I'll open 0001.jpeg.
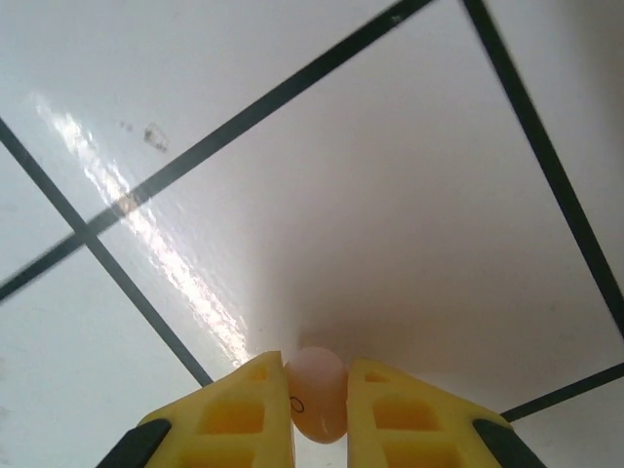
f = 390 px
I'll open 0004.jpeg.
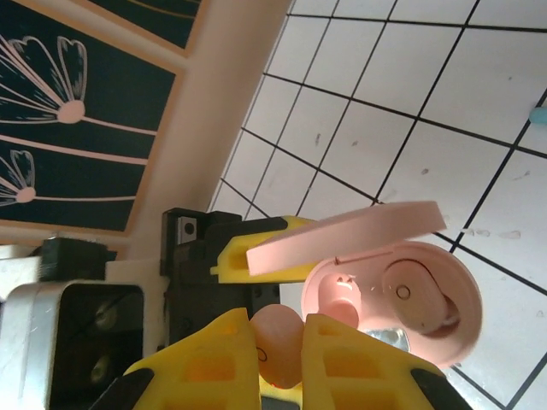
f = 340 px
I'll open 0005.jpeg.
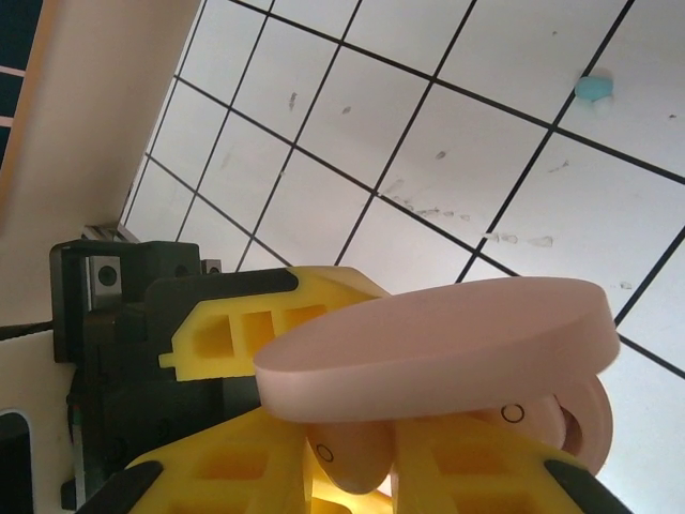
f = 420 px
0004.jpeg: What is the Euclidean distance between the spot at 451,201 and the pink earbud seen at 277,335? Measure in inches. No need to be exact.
12 in
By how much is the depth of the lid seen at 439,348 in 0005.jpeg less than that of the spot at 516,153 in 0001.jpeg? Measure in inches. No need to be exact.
1 in
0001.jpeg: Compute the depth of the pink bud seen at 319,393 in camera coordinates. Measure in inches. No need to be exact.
3 in
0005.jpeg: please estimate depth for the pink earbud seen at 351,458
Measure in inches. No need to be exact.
3 in
